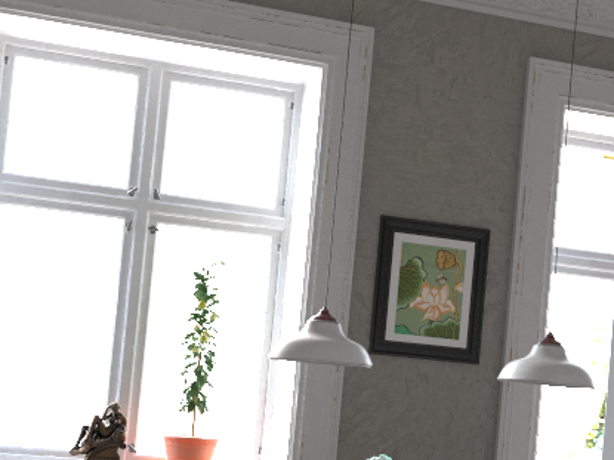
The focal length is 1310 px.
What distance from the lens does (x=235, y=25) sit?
18.8 ft

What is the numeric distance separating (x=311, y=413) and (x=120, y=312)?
38.6 inches

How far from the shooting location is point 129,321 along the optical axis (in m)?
5.90

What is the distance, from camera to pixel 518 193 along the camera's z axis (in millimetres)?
5971

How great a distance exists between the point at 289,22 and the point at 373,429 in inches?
71.0

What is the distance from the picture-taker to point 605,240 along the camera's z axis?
10398 millimetres

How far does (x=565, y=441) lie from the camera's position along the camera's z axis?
10147 mm

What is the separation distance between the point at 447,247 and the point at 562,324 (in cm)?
462

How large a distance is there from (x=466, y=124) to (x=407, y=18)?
1.77 ft

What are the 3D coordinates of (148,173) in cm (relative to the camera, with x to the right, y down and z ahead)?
(-70, -24, 599)

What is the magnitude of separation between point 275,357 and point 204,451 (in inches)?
48.2

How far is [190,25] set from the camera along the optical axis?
5698mm

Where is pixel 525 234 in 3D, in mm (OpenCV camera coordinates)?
(1001, 18, 5955)

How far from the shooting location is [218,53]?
5807 mm

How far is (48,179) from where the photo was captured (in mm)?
5919

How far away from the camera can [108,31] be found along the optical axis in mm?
5651

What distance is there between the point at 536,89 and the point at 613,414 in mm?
3700

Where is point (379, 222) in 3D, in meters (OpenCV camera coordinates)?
(0.32, -0.03, 5.83)
